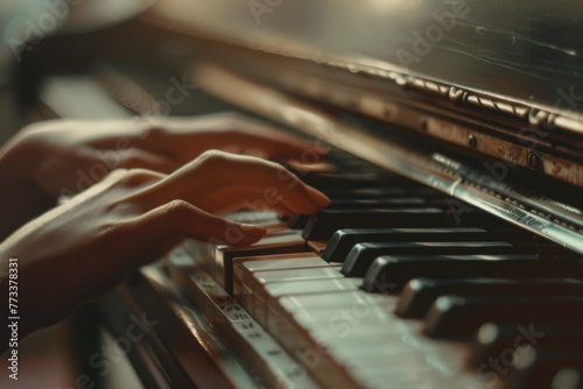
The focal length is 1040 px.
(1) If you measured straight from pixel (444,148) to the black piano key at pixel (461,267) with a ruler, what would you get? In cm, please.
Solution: 10.8
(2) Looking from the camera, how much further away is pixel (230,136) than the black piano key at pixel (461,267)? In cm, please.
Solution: 16.8
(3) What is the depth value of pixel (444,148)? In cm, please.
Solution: 51.6
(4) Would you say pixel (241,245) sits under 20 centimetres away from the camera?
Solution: no
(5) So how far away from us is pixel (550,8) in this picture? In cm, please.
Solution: 44.7
